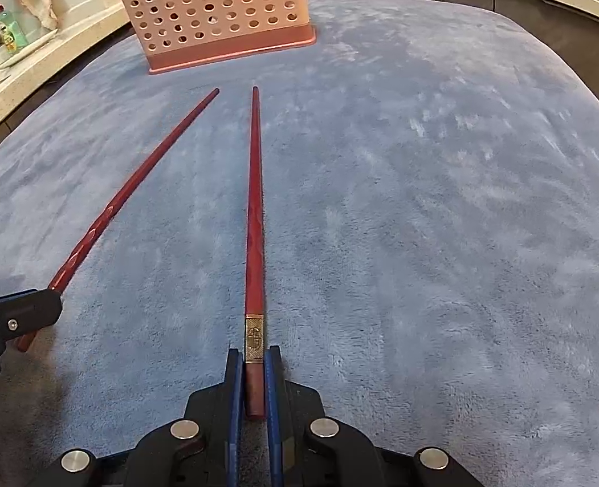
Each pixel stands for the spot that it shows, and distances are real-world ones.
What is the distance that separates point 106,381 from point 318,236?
4.45 inches

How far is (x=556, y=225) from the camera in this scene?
14.7cm

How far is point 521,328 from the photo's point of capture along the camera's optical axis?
119 millimetres

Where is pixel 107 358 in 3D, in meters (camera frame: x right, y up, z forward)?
(-0.083, -0.049, 0.131)

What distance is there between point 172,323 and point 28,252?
135 millimetres

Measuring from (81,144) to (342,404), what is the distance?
0.29 m

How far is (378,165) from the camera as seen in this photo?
0.19m

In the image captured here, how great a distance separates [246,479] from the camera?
97 millimetres

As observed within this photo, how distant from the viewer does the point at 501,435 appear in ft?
0.31

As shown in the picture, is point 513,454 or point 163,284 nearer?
point 513,454

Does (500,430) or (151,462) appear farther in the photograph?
(500,430)

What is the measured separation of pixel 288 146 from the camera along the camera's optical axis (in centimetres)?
20.6

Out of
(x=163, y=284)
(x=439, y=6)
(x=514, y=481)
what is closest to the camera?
(x=514, y=481)

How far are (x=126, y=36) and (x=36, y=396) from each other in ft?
2.55

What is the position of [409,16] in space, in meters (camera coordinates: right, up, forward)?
(0.150, 0.292, 0.372)

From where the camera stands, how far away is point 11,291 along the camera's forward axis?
16.4 centimetres

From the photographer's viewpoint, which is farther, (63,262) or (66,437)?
(63,262)

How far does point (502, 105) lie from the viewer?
21.9cm

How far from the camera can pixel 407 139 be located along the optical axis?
0.648 feet

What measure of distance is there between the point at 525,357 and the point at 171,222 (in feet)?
0.58

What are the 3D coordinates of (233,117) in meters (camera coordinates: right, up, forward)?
(-0.044, 0.090, 0.238)

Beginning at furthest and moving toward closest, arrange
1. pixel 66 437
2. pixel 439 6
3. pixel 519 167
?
pixel 439 6
pixel 519 167
pixel 66 437

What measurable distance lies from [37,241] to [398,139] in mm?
240
